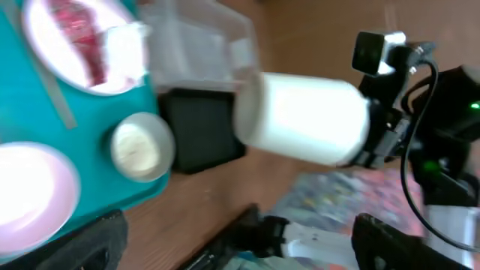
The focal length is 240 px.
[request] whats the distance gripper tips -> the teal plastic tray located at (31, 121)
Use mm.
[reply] 369 mm
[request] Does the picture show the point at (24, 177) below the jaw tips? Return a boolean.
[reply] false
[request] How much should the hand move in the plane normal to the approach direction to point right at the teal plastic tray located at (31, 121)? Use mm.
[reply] 283 mm left, then 53 mm down
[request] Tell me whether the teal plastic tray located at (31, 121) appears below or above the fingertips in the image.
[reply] above
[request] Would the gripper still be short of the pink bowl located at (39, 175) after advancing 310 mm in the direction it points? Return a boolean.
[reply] false
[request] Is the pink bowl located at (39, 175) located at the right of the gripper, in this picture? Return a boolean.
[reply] false
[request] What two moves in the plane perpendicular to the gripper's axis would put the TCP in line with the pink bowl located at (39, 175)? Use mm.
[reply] 259 mm left, then 110 mm down
